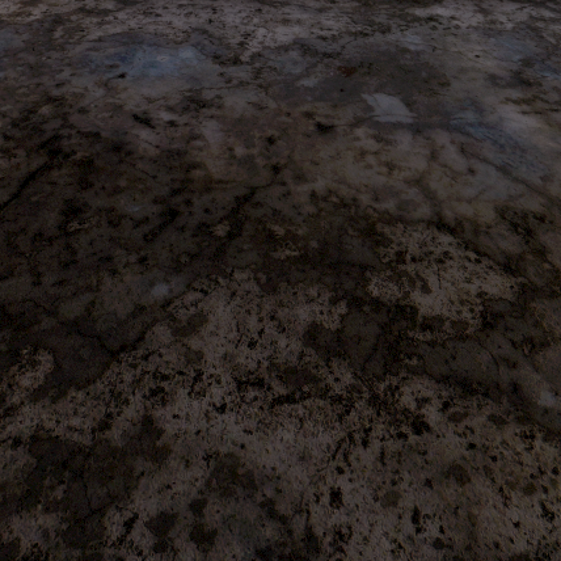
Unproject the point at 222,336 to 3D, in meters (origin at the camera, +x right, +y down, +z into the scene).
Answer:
(-0.26, 0.23, 1.79)

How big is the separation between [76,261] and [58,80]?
1.71m

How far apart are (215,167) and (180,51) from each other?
1.47 meters

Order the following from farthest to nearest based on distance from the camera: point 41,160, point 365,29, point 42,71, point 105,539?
point 365,29
point 42,71
point 41,160
point 105,539

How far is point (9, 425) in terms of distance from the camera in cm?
145

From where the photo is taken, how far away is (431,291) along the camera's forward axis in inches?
83.0

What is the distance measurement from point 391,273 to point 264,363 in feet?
2.65

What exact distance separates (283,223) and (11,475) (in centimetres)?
158

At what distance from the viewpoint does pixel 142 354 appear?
1.69 meters

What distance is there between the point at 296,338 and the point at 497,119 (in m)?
2.41

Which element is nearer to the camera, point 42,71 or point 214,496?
point 214,496

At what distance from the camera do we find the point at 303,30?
366 centimetres

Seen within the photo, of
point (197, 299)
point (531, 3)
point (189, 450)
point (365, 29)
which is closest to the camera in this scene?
point (189, 450)

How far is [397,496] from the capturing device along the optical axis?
1.56 m

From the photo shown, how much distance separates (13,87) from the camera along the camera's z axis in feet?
8.60

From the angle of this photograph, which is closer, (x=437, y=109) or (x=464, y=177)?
(x=464, y=177)

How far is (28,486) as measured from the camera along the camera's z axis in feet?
4.47

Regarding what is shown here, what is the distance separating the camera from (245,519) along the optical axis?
1.43 m

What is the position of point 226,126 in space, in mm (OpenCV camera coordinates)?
(-365, -1023, 2667)

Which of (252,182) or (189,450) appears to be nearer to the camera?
(189,450)

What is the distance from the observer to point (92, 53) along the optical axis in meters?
3.01

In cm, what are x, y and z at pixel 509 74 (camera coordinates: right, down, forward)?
(187, -173, 359)

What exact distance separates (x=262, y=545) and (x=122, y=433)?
0.59 metres
